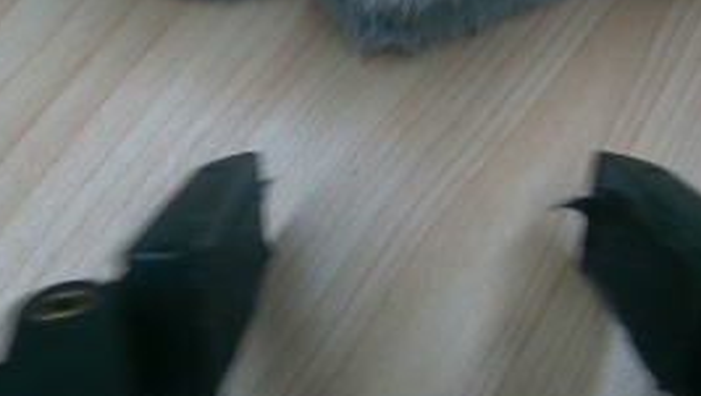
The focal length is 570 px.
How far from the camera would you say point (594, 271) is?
0.309 feet

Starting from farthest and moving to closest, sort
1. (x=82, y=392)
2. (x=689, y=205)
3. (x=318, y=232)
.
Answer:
1. (x=318, y=232)
2. (x=689, y=205)
3. (x=82, y=392)

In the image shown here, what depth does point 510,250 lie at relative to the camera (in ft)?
0.347

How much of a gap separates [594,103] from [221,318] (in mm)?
89

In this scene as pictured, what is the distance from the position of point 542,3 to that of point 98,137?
10.0 cm

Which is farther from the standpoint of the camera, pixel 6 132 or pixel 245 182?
pixel 6 132

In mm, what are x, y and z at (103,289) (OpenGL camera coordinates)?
(-28, -10, -66)

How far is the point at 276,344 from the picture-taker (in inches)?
3.98

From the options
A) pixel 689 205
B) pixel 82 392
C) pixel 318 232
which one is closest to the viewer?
pixel 82 392

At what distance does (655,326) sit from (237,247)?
5.7cm

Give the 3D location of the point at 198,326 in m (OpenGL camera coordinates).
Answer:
(-0.017, -0.015, -0.066)

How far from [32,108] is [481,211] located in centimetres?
9.5

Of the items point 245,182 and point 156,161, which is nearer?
point 245,182

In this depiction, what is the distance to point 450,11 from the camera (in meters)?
0.117

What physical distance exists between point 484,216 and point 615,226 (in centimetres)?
3.0

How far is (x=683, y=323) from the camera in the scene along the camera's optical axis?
66 millimetres

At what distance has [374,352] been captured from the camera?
0.100 m

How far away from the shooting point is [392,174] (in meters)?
0.113

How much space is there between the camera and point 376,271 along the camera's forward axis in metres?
0.106

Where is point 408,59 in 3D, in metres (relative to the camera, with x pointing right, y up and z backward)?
(0.013, 0.030, -0.124)

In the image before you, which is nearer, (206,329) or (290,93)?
(206,329)

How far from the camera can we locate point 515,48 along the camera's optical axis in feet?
0.406
